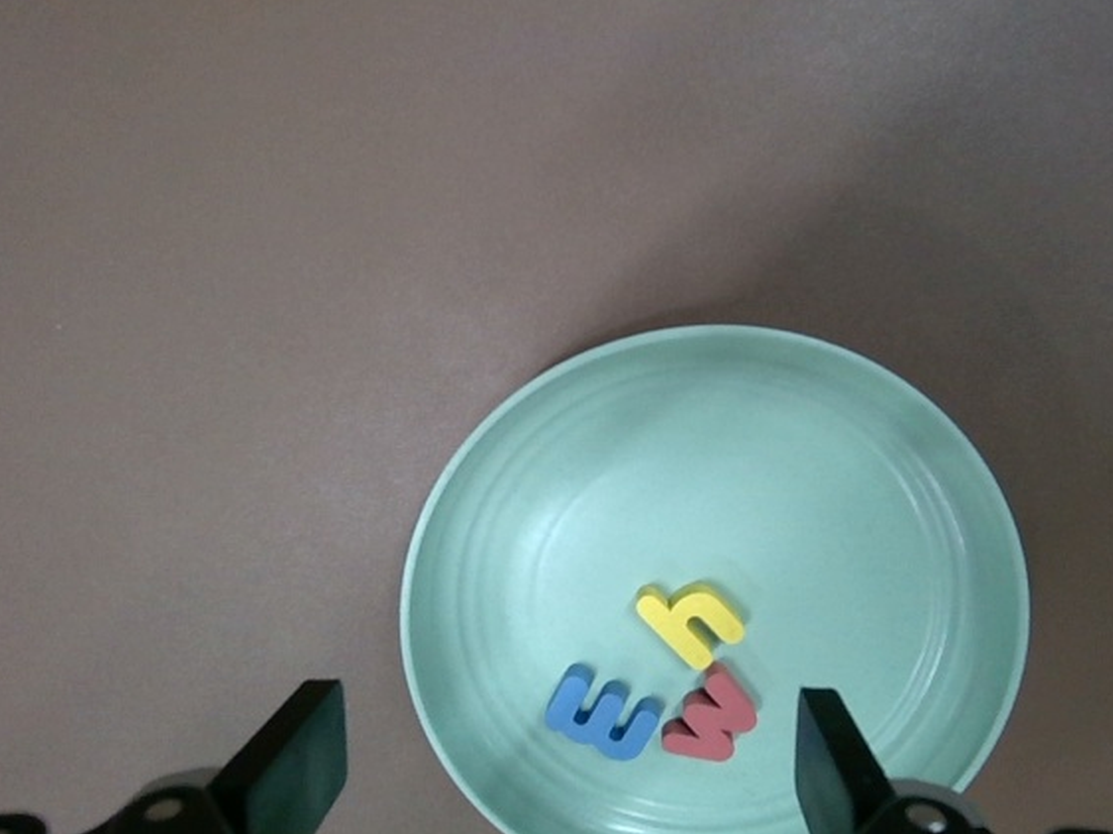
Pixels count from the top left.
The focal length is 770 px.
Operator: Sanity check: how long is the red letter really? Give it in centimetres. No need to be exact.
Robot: 3
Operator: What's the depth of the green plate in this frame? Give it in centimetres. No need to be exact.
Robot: 25
